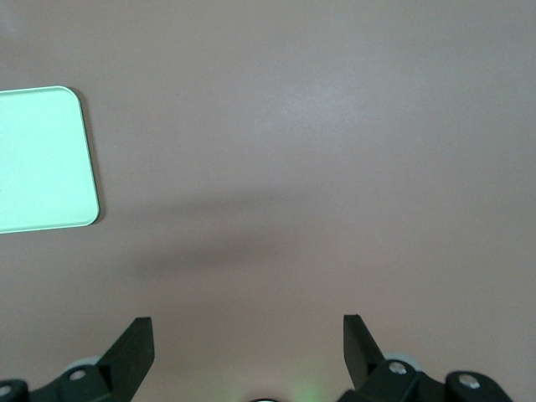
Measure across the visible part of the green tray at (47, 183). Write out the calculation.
True size: about 26.8 cm
Opposite edges: (37, 88), (50, 228)
Size in pixels = sqrt((50 - 37)^2 + (228 - 88)^2) = 141 px
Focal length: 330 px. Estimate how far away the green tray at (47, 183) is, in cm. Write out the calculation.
Depth = focal length * true size / size in pixels = 330 * 26.8 / 141 = 62.7 cm
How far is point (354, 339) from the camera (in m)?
0.128
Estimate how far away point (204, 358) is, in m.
0.689
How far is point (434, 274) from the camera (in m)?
0.646
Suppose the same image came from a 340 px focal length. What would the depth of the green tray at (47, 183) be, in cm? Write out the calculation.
Depth = focal length * true size / size in pixels = 340 * 26.8 / 141 = 64.6 cm
